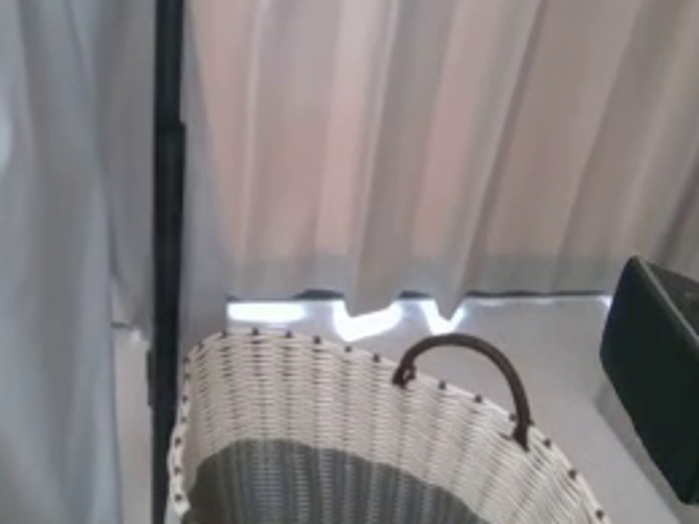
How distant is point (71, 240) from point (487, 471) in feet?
1.66

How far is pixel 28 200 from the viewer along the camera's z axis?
0.58m

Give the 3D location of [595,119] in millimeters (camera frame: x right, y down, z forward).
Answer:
(430, -252, 1669)

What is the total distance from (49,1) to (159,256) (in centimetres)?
24.2

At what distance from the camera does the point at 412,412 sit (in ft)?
3.08

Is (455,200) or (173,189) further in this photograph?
(455,200)

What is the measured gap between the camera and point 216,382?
3.117 ft

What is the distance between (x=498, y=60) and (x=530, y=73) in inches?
3.34

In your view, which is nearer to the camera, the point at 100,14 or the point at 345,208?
the point at 100,14

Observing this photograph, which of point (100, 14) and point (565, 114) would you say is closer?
point (100, 14)

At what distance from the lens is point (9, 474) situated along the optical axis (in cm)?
68.3

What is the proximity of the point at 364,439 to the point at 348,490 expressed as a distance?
83mm

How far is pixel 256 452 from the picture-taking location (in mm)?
1022

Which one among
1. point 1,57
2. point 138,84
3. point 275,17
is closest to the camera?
point 1,57

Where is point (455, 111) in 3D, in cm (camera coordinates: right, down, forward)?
(17.6, -25.9, 158.4)

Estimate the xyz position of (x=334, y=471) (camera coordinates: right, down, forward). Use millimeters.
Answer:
(-20, 245, 1023)

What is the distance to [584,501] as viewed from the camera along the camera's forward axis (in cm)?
83.7

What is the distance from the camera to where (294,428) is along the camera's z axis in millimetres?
1009

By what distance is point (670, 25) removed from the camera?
5.240 ft

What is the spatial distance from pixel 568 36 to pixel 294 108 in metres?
0.47

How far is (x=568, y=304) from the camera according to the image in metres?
1.91

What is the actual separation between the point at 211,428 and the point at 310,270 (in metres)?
0.80

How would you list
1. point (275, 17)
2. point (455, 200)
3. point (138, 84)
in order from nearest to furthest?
point (138, 84)
point (275, 17)
point (455, 200)
